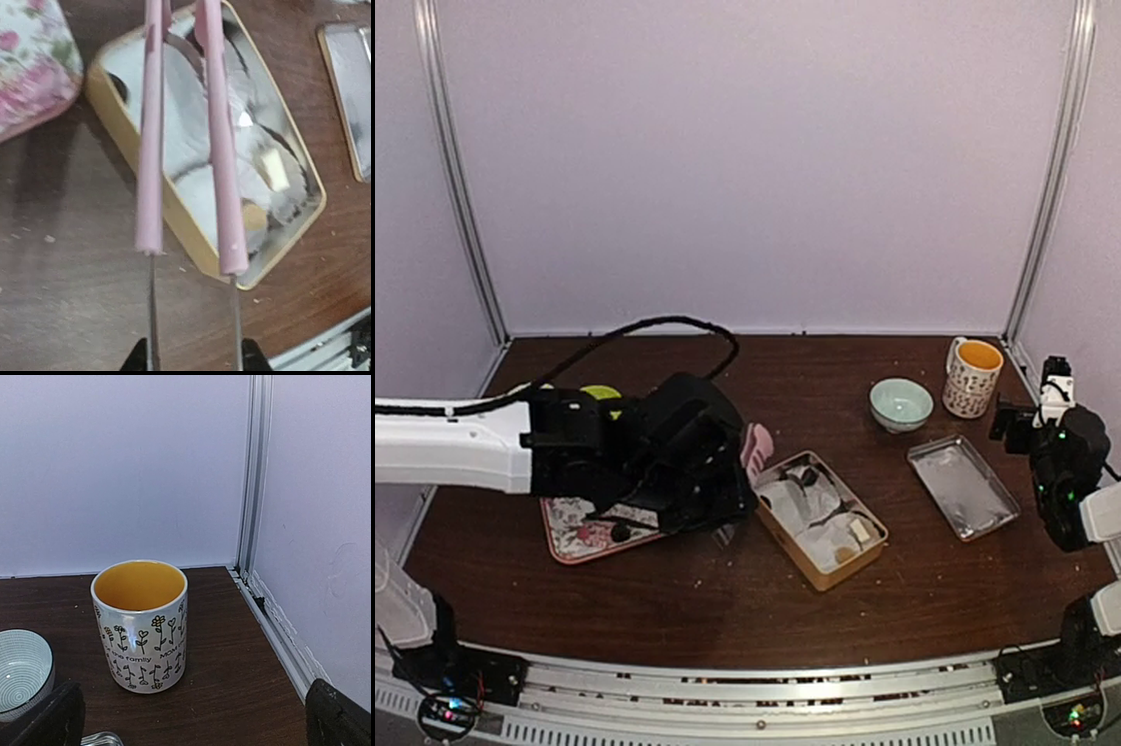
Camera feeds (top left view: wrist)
the chocolate seen at <271, 168> range from camera: 288 mm
the gold-sided tin box seen at <189, 227> camera distance: 231 mm
the spot at pixel <269, 346> depth value: 321 mm
the spot at pixel <292, 254> camera range: 332 mm
distance the spot at pixel <269, 346> to the gold-sided tin box seen at <189, 227>: 182 mm
estimated depth of the spot at pixel <194, 89>: 241 mm
closer one (the spot at pixel <351, 225>, the spot at pixel <16, 3>): The spot at pixel <16, 3>
depth reading for the spot at pixel <251, 271>: 257 mm
